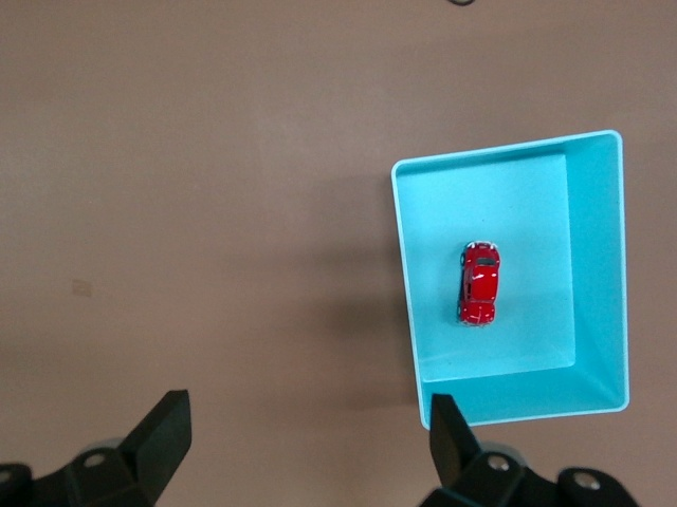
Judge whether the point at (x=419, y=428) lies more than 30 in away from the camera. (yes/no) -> no
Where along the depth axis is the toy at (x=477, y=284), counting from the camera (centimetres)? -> 51.6 cm
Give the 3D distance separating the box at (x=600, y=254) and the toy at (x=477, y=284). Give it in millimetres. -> 145 mm
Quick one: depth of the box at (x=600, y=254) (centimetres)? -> 48.1 cm
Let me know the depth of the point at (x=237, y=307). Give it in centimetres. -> 57.6 cm
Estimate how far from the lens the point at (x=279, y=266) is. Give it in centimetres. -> 56.3 cm
